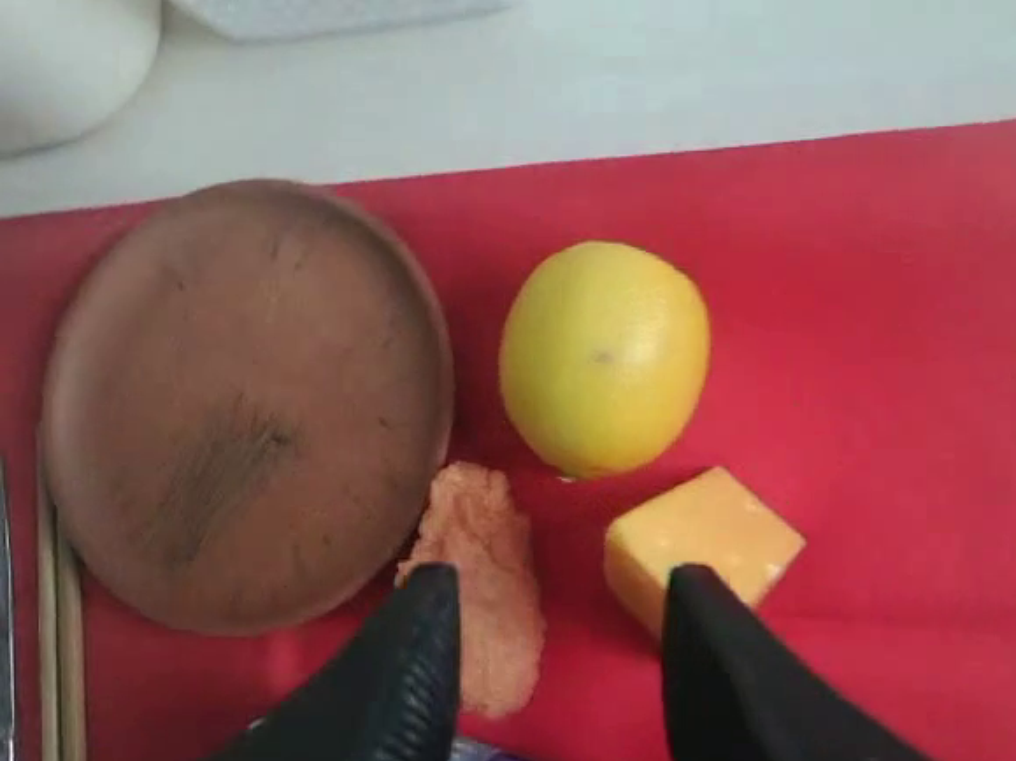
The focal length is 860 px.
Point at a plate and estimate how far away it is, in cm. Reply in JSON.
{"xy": [237, 404], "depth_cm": 28.9}
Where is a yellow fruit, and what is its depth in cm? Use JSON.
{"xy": [608, 358], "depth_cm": 21.1}
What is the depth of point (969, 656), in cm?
22.8
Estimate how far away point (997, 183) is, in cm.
24.0
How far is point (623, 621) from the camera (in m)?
0.252
